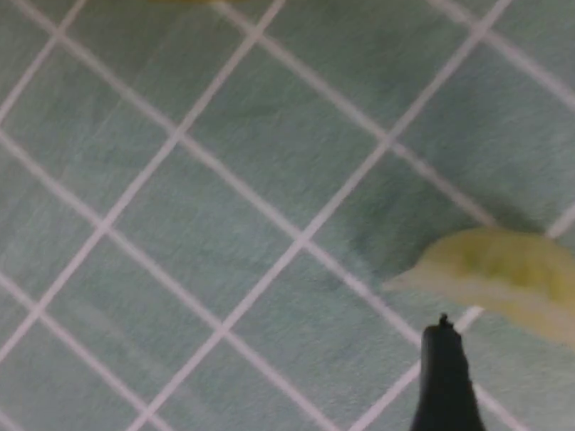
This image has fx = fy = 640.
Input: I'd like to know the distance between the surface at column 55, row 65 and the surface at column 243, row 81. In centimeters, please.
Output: 6.2
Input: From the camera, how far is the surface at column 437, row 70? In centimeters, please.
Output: 17.9
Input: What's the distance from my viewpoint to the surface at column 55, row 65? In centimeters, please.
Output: 20.9
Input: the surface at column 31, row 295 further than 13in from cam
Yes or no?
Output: no
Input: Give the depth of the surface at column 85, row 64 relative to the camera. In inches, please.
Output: 8.1
